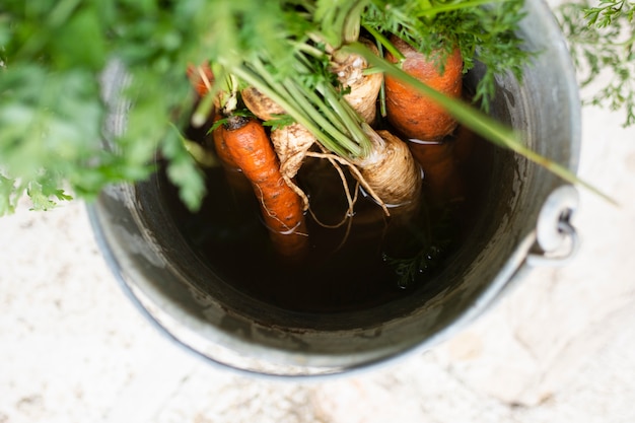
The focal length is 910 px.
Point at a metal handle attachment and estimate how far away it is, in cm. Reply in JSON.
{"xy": [556, 228], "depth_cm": 43.1}
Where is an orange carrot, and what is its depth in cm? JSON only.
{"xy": [428, 117], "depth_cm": 55.8}
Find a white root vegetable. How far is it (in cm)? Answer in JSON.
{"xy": [282, 138], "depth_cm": 51.7}
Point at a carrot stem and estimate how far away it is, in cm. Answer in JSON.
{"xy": [475, 120], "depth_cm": 39.5}
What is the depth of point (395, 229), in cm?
58.4
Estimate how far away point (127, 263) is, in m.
0.459
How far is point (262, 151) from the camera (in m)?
0.525
